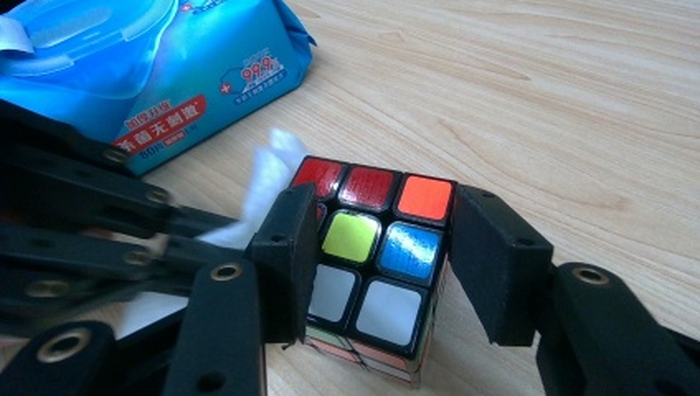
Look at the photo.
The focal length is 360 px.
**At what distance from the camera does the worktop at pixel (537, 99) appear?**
203 millimeters.

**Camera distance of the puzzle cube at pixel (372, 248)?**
94 millimeters.

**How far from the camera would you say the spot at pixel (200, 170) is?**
217 millimeters.

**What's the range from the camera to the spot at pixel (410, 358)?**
82 millimeters.

